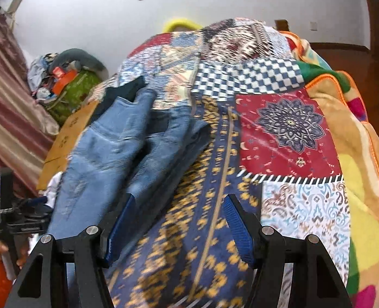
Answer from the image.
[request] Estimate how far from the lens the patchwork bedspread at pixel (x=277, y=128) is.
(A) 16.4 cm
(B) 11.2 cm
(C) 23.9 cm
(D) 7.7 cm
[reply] C
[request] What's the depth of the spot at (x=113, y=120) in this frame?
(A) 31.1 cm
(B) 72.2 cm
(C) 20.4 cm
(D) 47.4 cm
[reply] C
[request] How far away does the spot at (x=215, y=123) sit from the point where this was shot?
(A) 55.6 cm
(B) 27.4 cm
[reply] B
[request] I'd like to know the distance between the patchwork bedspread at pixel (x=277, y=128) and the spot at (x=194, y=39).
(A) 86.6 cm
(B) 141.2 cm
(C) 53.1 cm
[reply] C
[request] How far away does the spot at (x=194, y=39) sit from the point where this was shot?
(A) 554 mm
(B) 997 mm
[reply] A
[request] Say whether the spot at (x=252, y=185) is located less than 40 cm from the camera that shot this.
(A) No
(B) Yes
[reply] B
